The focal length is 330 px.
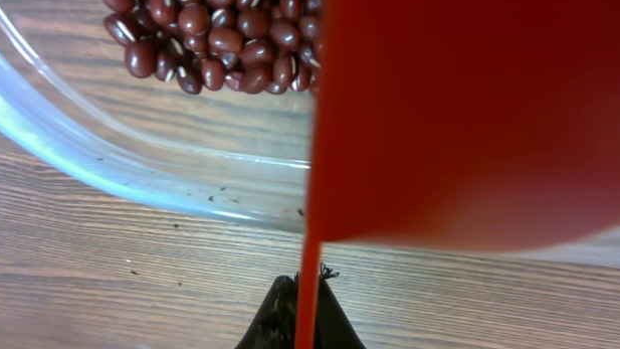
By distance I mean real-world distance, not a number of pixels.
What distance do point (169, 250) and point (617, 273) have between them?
0.736 ft

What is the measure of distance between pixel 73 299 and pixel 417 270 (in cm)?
25.5

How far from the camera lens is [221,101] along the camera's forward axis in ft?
0.43

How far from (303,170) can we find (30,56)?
12.3 centimetres

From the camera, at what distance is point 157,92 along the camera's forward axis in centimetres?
13.3

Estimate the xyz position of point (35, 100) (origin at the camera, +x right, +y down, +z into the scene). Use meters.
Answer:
(-0.123, -0.034, 0.145)

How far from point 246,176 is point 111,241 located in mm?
113

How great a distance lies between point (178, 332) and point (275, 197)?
0.17 meters

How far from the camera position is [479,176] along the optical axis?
13.1 centimetres

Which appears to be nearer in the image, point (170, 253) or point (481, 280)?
point (481, 280)

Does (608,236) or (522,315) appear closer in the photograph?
(608,236)

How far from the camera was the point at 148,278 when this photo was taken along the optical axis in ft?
0.70

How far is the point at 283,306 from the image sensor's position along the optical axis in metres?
0.07

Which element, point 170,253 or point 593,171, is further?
point 170,253

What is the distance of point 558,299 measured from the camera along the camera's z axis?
0.521 ft

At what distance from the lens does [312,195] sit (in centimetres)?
14.7

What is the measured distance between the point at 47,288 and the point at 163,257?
12.6 centimetres

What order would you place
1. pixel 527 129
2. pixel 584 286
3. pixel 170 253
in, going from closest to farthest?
1. pixel 527 129
2. pixel 584 286
3. pixel 170 253

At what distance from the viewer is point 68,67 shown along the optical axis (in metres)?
0.13

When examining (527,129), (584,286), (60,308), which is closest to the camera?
(527,129)

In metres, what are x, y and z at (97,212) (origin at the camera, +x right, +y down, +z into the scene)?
(-0.121, 0.022, 0.184)

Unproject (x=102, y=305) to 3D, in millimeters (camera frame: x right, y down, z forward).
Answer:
(-158, 100, 246)

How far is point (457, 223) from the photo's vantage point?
143 mm
